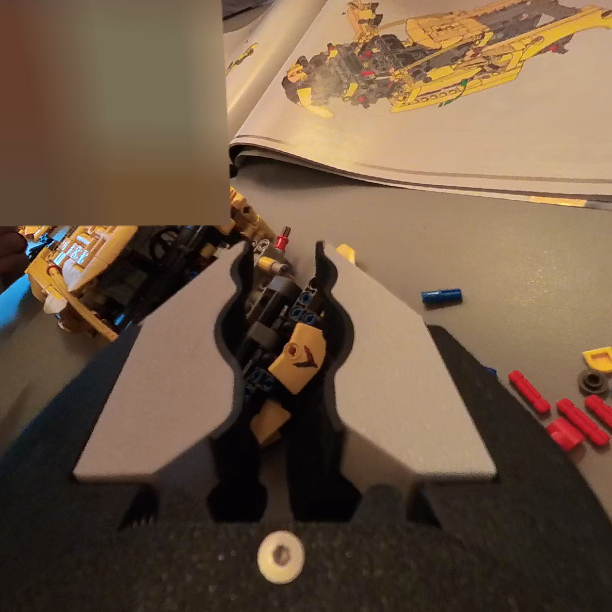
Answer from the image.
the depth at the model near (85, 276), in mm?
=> 192 millimetres.
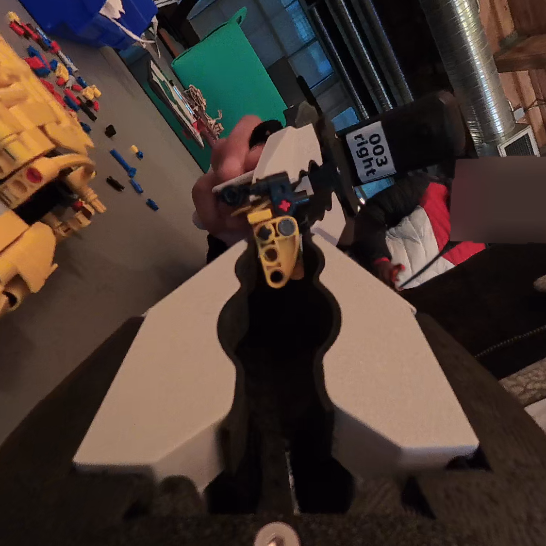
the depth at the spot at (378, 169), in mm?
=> 289 millimetres.
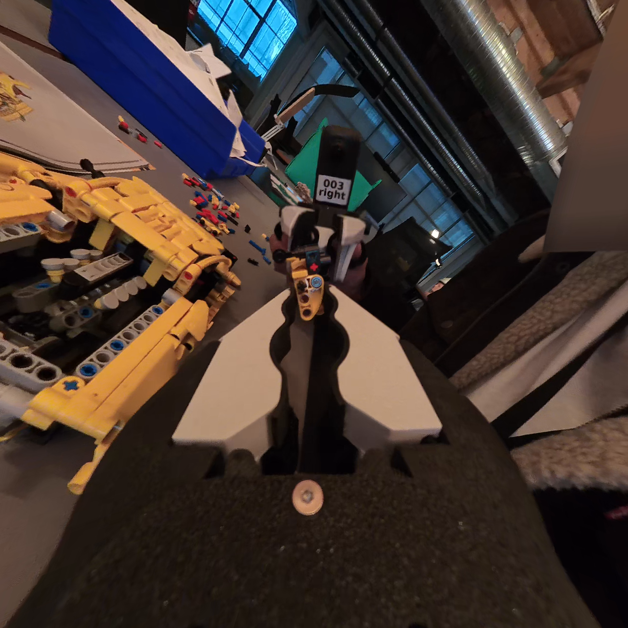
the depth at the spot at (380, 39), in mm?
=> 4315 millimetres.
